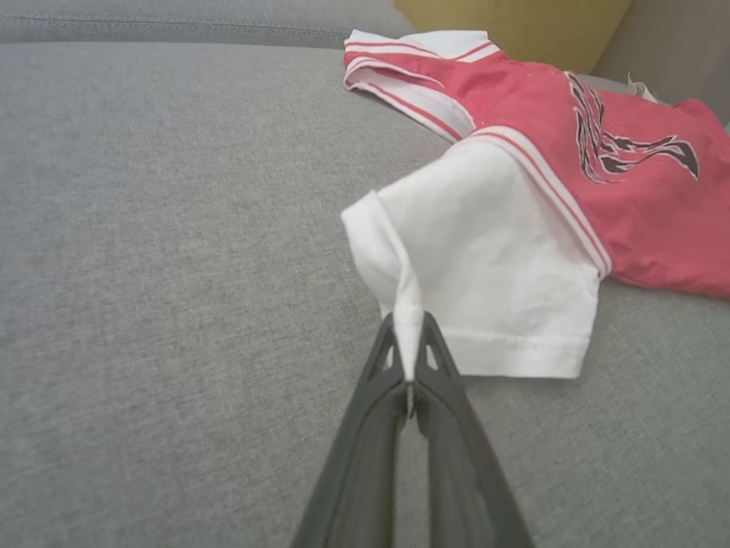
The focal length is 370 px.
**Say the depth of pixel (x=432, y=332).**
About 3.5 inches.

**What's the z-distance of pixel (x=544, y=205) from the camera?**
Pixel (x=544, y=205) sits about 5.5 inches away.

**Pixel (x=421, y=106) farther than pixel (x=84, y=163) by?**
Close to 2.9 inches.

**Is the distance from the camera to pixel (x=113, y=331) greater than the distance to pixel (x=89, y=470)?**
yes

